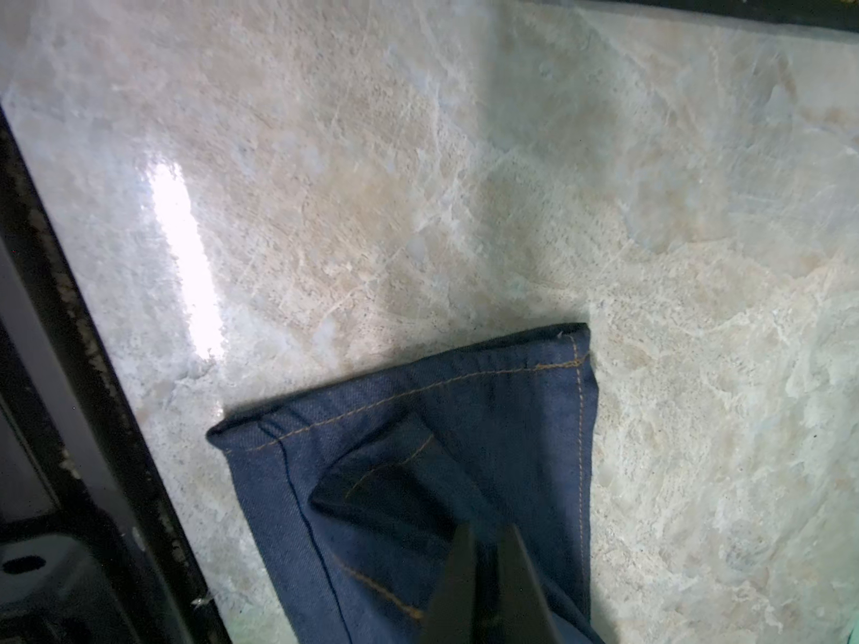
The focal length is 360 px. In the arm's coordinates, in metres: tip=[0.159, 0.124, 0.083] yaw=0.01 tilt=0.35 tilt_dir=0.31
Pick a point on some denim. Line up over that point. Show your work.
Denim: at (429, 446)
Going straight down, the gripper lands at: (427, 394)
Gap right in the image ≈ -0.001 m
Gap up in the image ≈ -0.022 m
Image right, in the arm's axes = (cos(yaw), sin(yaw)) = (cos(0.01), sin(0.01)) = (1.000, 0.010)
Image up, in the arm's axes = (-sin(yaw), cos(yaw)) = (-0.010, 1.000)
Move = gap right × image right + gap up × image up = -0.001 × (1.000, 0.010) + (-0.022) × (-0.010, 1.000) = (-0.001, -0.022) m
Goal = tip + move = (0.159, 0.124) + (-0.001, -0.022) = (0.158, 0.102) m
Length of the move = √((-0.001)² + (-0.022)²) = 0.022 m
Lined up to begin with (within 0.02 m)? 0.022 ≥ 0.02, so no
